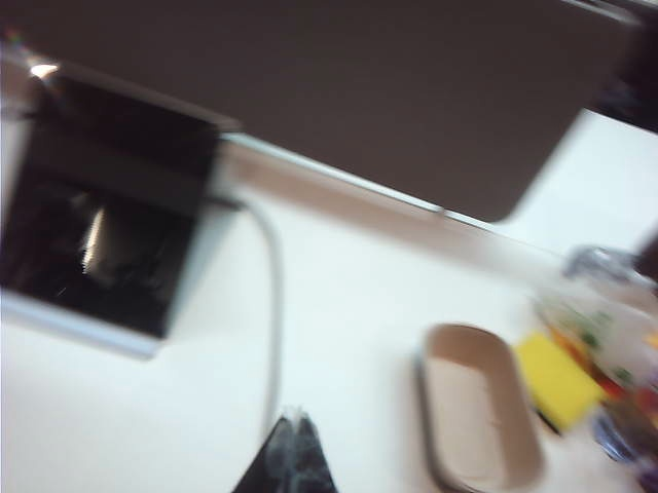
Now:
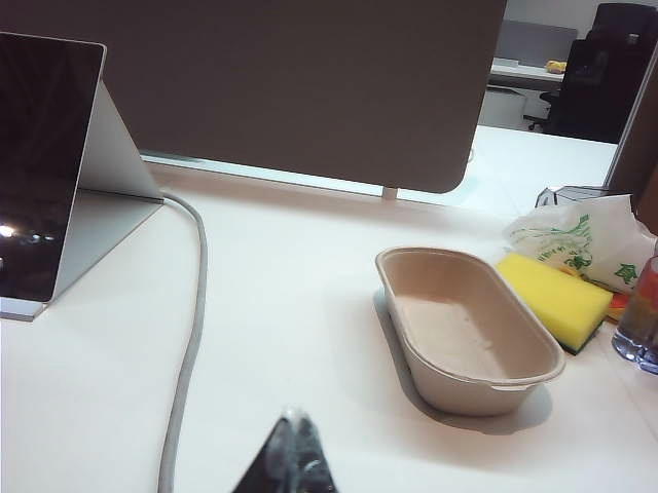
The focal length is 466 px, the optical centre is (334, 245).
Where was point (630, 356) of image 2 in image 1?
[602, 441]
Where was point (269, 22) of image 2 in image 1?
[362, 50]
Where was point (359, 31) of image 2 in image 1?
[448, 76]
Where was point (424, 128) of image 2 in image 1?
[488, 169]
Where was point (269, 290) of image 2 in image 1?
[333, 337]
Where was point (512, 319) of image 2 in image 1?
[520, 415]
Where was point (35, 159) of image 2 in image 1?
[157, 220]
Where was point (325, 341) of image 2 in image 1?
[374, 403]
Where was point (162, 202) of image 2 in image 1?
[241, 207]
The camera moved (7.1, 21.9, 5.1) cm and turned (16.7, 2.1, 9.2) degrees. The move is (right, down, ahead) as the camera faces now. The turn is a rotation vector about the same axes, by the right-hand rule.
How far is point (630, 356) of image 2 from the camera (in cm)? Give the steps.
Same point in image 1: (602, 441)
Lens distortion: small
With the camera's turn undone = (602, 441) rotated by (-16.7, -2.1, -9.2) degrees = (667, 565)
Parallax in y = 565 - 356 = 209 px
Pixels from centre = 565 - 245 = 320 px
Depth = (focal length · move down - pixels from centre · move ahead) / parallax = (466 · 21.9 - 320 · 5.1) / 209 = (10205.4 - 1632) / 209 = 8573.4 / 209 = 41.0 cm
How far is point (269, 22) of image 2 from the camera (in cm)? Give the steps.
Same point in image 1: (362, 50)
Lens distortion: small
With the camera's turn undone = (362, 50) rotated by (-16.7, -2.1, -9.2) degrees = (325, 195)
Parallax in y = 195 - 22 = 173 px
Pixels from centre = 195 - 245 = -50 px
Depth = (focal length · move down - pixels from centre · move ahead) / parallax = (466 · 21.9 - (-50) · 5.1) / 173 = (10205.4 - (-255)) / 173 = 10460.4 / 173 = 60.5 cm
